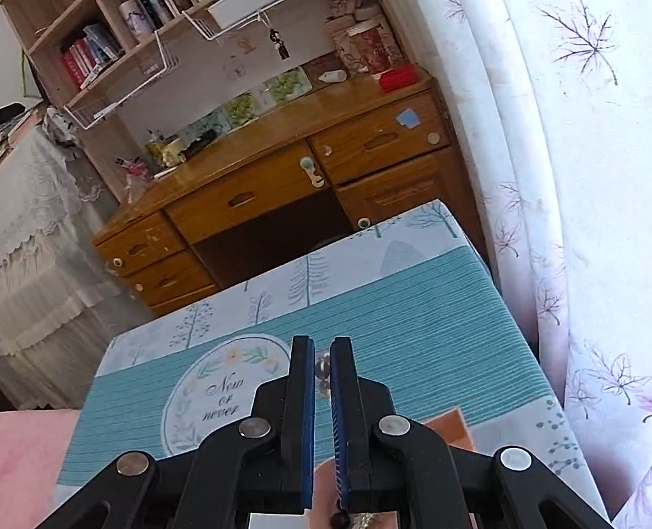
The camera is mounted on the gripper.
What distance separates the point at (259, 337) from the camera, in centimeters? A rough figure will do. About 53 cm
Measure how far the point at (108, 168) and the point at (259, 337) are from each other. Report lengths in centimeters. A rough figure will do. About 124 cm
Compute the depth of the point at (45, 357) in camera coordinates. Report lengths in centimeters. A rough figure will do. About 149 cm
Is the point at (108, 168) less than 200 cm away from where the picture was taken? Yes
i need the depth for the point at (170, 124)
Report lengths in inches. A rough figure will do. About 60 in
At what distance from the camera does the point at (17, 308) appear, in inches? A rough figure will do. About 53 in
